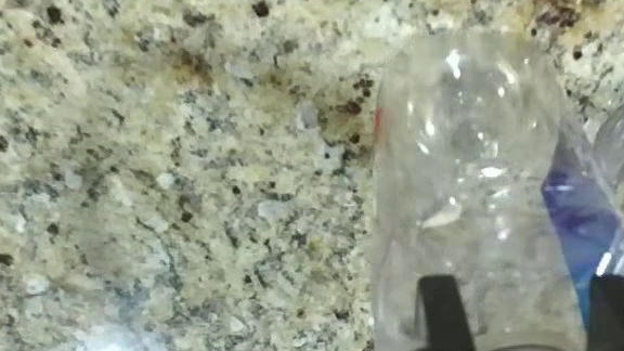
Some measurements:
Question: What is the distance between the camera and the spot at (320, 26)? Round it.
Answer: 32 centimetres

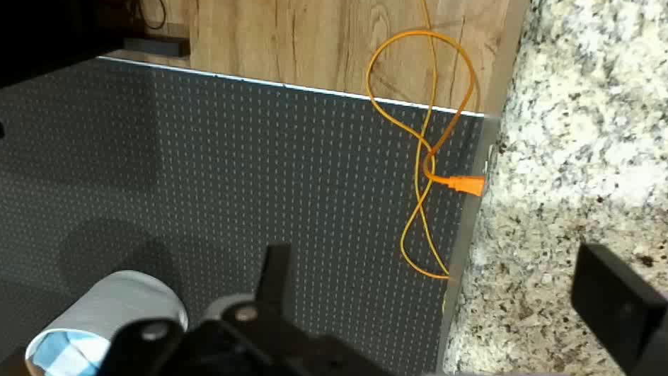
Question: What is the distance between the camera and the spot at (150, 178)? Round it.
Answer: 159 centimetres

